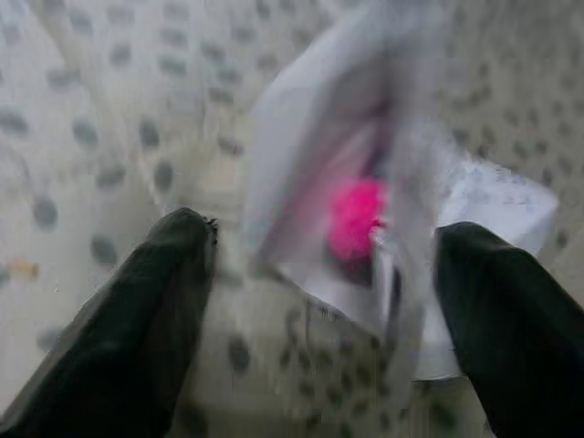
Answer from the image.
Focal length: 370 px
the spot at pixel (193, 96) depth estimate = 11.4 cm
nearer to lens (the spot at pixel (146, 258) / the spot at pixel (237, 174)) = the spot at pixel (146, 258)
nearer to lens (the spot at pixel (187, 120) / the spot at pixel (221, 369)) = the spot at pixel (221, 369)
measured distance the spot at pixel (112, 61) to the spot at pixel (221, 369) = 9.3 cm
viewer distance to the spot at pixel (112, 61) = 11.0 cm
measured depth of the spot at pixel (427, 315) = 9.5 cm
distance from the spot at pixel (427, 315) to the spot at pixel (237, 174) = 6.4 cm
